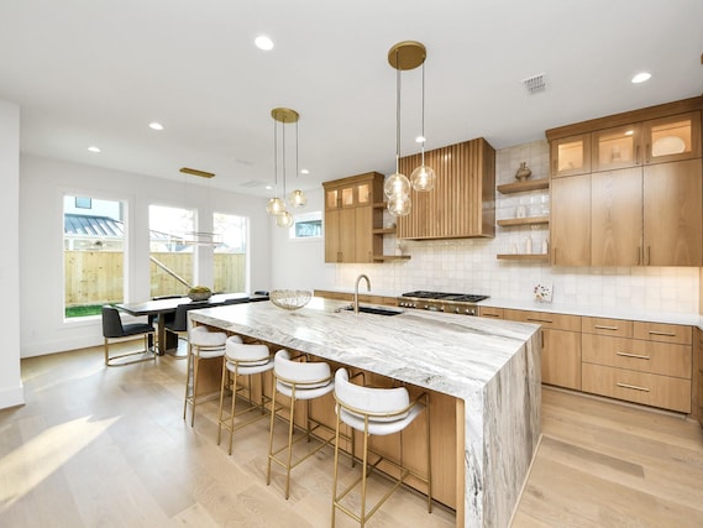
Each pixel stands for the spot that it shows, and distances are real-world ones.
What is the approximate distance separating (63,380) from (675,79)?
21.1ft

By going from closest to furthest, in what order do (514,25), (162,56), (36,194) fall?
(514,25) < (162,56) < (36,194)

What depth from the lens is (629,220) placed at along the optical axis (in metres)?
2.83

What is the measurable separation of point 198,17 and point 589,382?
13.8 ft

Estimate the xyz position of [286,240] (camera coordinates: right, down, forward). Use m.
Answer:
(-1.41, -0.51, 6.84)

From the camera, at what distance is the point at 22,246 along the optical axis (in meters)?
4.37

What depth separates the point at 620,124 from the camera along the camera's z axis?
9.33 feet

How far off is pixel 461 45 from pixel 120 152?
14.4ft

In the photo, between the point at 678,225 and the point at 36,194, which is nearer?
the point at 678,225

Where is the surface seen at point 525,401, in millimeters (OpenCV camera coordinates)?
(1037, 813, 1795)

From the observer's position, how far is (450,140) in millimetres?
3581

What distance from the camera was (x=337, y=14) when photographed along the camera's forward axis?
1795mm

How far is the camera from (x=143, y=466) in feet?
6.88

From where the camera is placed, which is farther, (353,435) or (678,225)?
(678,225)

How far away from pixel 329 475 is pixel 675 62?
3.66 metres

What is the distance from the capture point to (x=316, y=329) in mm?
2041

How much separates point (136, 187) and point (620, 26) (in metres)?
6.23

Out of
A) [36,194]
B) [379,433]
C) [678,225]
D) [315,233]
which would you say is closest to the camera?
[379,433]

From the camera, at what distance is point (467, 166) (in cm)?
361

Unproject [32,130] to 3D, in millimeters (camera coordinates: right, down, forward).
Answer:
(-3486, -1463, 3571)

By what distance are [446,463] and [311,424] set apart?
109 centimetres

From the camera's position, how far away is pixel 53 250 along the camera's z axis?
15.1ft
